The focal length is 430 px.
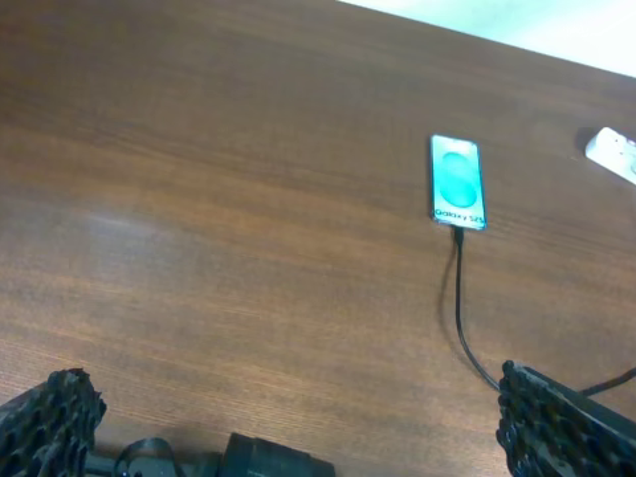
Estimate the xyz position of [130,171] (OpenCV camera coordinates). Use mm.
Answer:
(-219, -78, 493)

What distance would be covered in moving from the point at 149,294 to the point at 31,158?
8.67 inches

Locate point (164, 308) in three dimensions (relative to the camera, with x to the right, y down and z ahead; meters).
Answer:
(-0.153, 0.070, 0.424)

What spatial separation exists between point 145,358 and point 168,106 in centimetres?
32.6

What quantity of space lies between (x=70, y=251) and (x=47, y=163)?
0.393ft

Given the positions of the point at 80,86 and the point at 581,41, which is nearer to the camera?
the point at 80,86

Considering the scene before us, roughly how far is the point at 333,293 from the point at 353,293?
0.074ft

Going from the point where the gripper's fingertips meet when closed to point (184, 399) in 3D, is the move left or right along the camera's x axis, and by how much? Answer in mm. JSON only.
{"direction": "left", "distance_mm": 118}

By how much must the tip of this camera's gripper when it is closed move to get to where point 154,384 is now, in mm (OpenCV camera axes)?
(-146, 101, 293)

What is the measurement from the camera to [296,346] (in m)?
0.434

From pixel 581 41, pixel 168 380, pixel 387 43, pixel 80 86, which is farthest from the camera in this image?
pixel 581 41

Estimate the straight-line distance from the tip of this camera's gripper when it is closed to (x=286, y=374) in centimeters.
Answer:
33.8

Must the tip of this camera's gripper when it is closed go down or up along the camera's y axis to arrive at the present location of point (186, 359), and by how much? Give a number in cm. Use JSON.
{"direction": "down", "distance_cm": 8.2}

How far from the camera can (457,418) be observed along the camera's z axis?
43.2cm

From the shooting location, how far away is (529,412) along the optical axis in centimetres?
8.8

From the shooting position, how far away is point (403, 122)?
2.054ft

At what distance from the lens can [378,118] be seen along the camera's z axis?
0.620 meters

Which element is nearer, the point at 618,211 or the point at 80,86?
the point at 80,86

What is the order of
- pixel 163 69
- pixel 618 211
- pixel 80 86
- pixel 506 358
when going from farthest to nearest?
pixel 618 211, pixel 163 69, pixel 80 86, pixel 506 358

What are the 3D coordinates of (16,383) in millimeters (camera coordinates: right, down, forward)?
(-264, 127, 364)

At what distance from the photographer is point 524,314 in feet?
1.665

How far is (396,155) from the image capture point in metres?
0.591

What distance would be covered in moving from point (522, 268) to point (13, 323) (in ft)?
1.836

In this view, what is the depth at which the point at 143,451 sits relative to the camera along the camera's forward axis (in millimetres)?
339

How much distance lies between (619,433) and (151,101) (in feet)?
1.934

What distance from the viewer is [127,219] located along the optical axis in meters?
0.463

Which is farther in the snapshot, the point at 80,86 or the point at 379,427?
the point at 80,86
